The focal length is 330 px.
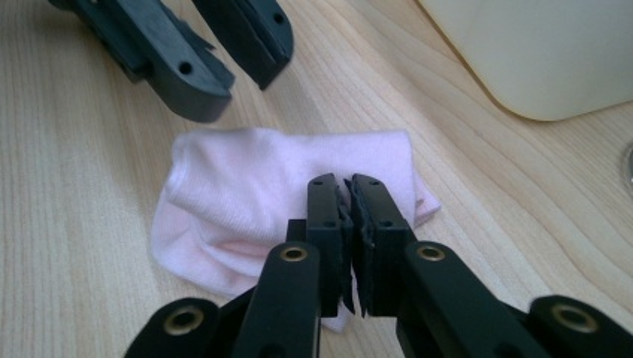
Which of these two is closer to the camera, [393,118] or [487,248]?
[487,248]

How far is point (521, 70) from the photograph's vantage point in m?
0.14

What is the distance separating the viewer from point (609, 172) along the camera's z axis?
14.6 centimetres

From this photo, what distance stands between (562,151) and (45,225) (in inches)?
8.81

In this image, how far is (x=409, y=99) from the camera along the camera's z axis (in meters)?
0.16

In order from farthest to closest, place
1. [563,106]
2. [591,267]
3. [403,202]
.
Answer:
[563,106] > [591,267] > [403,202]

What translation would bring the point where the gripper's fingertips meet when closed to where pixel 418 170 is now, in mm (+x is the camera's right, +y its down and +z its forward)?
(36, -10, 31)

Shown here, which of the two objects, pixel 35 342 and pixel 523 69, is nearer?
pixel 35 342

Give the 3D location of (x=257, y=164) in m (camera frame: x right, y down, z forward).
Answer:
(-0.017, -0.004, 0.095)

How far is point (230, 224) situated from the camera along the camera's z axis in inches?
3.55

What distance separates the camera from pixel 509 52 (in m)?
0.15

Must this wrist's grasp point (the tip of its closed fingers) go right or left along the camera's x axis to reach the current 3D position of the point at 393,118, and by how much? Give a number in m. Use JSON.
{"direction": "right", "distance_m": 0.029}

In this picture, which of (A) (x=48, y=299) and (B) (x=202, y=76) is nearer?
(B) (x=202, y=76)

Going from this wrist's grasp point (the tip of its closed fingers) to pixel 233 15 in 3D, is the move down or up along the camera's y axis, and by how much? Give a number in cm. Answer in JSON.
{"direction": "up", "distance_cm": 5.2}

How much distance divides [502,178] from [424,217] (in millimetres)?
44

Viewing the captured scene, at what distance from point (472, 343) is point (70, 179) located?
0.15m

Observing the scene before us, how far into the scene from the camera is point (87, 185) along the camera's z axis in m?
0.13

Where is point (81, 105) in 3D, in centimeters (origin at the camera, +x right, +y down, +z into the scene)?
(-11.2, -3.5, 15.4)

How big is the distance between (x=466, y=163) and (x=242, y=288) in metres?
0.11

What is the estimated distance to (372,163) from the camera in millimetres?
100

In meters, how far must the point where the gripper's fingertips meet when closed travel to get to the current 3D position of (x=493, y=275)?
0.07

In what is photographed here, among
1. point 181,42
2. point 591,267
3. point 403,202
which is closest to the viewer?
point 181,42

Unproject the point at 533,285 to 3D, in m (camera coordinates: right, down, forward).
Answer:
(0.081, 0.040, 0.120)

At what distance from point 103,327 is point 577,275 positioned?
172 millimetres

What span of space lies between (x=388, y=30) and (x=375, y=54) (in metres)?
0.02

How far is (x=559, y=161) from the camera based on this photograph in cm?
14.8

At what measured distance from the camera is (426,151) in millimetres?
149
